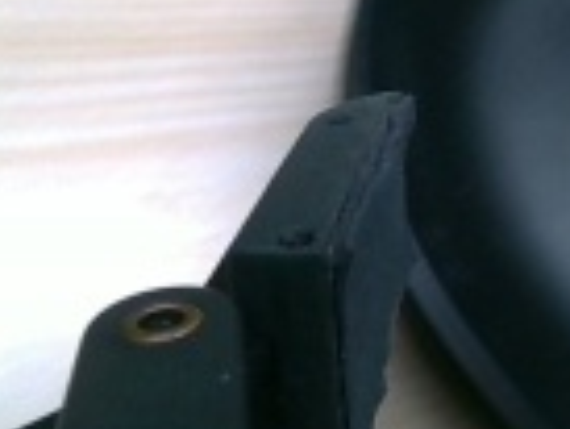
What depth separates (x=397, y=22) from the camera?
0.669 feet

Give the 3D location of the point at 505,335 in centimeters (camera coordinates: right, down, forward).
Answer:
(4.3, 2.4, 17.5)

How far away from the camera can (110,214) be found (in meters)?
0.201

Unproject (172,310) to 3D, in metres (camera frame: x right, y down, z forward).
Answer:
(-0.008, 0.007, 0.077)

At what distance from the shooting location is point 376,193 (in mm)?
88

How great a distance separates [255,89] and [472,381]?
3.76 inches

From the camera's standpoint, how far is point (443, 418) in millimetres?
183

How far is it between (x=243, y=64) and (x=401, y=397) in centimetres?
9.0

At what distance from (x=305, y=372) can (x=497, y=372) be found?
0.083 meters

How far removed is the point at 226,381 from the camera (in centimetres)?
6.8

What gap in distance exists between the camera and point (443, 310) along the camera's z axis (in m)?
0.161

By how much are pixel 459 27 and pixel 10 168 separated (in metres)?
0.102

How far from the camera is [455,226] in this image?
0.619 ft

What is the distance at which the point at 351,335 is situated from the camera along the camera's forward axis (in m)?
0.081

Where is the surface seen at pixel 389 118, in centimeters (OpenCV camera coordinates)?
(1.2, -1.1, 10.0)

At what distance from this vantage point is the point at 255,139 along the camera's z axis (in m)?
0.215

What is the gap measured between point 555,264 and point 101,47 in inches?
4.55
